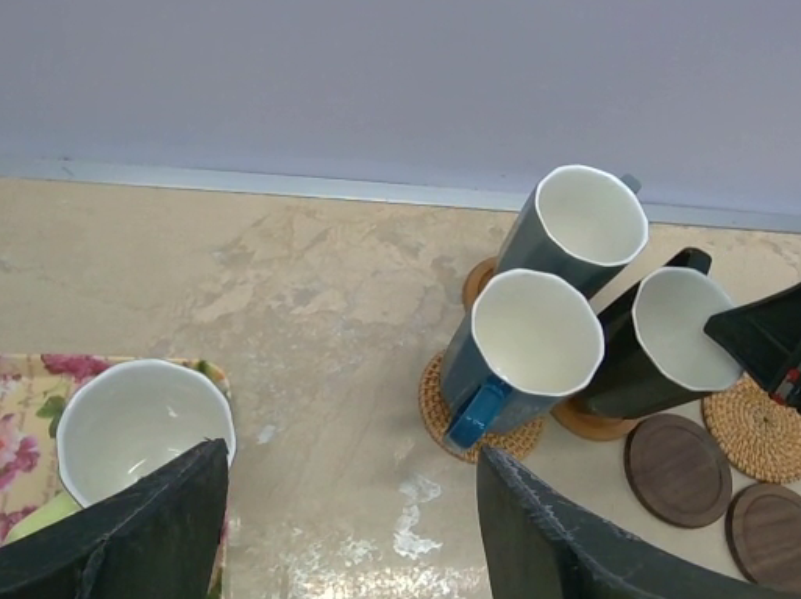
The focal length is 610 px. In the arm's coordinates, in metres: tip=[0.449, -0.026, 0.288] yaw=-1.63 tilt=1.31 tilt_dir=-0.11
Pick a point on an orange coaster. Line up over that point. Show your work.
Orange coaster: at (584, 425)
Where the gripper would land: (292, 585)
Offset right in the image ≈ 0.215 m
Offset up in the image ≈ 0.120 m
Image right, in the arm's axes = (cos(yaw), sin(yaw)) = (cos(-1.63), sin(-1.63)) = (-0.059, -0.998)
Image up, in the arm's axes = (-sin(yaw), cos(yaw)) = (0.998, -0.059)
Move = offset right * image right + offset up * image up = 0.215 * (-0.059, -0.998) + 0.120 * (0.998, -0.059) = (0.107, -0.222) m
New position = tip + move = (0.449, -0.026) + (0.107, -0.222) = (0.556, -0.248) m
Length of the move = sqrt(0.107^2 + (-0.222)^2) = 0.246 m
Already lined up (within 0.02 m)? 0.246 >= 0.02, so no
